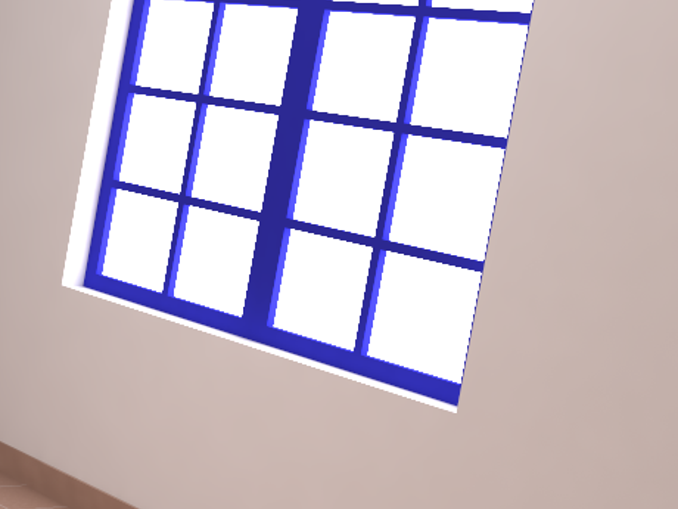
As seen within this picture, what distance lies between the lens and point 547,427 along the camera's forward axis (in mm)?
3242

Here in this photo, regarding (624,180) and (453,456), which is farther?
(453,456)

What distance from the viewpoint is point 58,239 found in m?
4.56

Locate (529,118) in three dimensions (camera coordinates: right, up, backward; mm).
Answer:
(485, 346, -3336)

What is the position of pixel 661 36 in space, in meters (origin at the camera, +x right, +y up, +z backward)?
(0.76, 0.52, -3.12)

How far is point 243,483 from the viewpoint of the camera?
3.89 metres

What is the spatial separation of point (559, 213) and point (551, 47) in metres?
0.42

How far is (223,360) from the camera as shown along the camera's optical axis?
3987 mm

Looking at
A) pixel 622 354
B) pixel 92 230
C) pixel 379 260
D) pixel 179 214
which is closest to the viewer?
pixel 622 354

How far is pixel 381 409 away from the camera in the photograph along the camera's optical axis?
11.7ft

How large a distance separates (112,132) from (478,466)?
75.7 inches

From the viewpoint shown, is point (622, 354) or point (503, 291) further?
point (503, 291)

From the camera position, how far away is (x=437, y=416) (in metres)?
3.46

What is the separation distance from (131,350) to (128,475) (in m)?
0.40

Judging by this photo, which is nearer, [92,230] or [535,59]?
[535,59]

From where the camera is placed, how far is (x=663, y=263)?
10.1 feet

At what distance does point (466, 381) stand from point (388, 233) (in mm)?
557

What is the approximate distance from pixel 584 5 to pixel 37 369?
236 centimetres

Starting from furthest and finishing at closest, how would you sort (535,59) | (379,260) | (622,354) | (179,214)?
(179,214), (379,260), (535,59), (622,354)

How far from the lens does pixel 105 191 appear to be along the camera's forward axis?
15.0 ft

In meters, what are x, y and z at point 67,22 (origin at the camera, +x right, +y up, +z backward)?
(-0.97, 0.83, -4.62)

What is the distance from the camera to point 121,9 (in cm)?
451

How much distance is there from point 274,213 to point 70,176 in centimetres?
92
